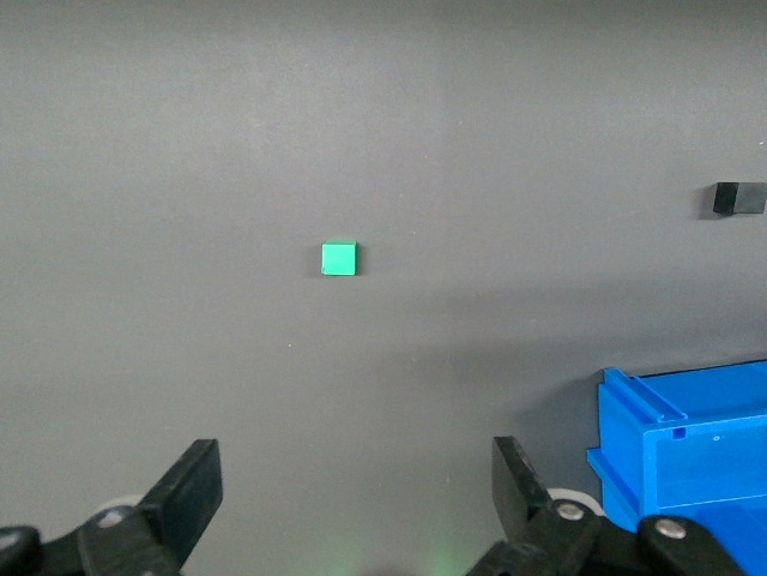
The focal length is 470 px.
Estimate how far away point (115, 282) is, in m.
0.574
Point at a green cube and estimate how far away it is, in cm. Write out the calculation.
Position in the image: (339, 252)
Opposite edges: (338, 275), (339, 241)
Size in pixels = √((339 − 338)² + (275 − 241)²) = 34 px
Physical size ≈ 4.0 cm
Distance from the camera = focal length × physical size / size in pixels = 470 × 4.0 / 34 = 55.3 cm
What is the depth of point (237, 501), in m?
0.649
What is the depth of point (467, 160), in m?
0.539
